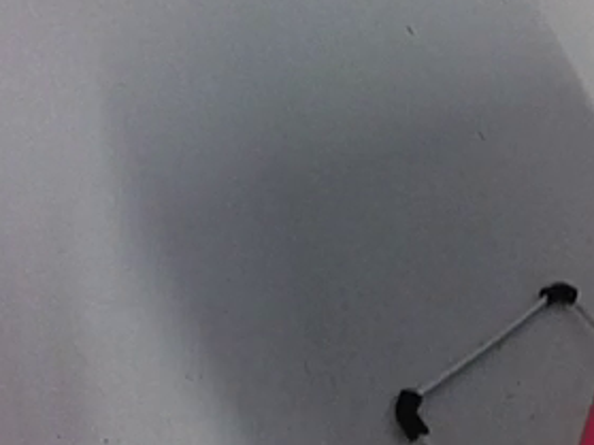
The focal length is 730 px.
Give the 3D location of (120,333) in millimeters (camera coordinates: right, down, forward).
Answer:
(-79, 49, 315)

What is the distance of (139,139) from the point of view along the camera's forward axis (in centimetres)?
36.5

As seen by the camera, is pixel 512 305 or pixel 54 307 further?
pixel 512 305

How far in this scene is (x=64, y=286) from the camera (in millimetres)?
315

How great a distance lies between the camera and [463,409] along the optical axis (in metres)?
0.364

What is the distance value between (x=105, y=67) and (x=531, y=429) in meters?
0.303

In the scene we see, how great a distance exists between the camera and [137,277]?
0.331 m

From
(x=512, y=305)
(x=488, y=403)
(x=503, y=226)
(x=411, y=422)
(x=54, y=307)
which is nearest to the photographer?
(x=54, y=307)

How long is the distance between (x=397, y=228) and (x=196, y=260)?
4.71 inches

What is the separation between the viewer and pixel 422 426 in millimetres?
347

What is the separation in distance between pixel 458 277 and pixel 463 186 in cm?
6.6

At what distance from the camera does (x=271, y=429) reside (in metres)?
0.321

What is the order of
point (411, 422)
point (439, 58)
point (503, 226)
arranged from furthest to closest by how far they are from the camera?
point (439, 58)
point (503, 226)
point (411, 422)

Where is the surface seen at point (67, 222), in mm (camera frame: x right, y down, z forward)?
(-108, 1, 329)

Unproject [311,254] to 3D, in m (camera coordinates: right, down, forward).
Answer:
(0.008, 0.016, 0.374)

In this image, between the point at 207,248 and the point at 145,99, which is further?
the point at 145,99

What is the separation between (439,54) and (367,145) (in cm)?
11.6

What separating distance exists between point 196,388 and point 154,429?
0.091ft

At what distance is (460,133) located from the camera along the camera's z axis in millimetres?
463

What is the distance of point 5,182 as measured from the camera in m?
0.325

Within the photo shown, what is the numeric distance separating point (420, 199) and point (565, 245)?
0.365 feet

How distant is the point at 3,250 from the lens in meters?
0.311

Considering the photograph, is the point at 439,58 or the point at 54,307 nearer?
the point at 54,307
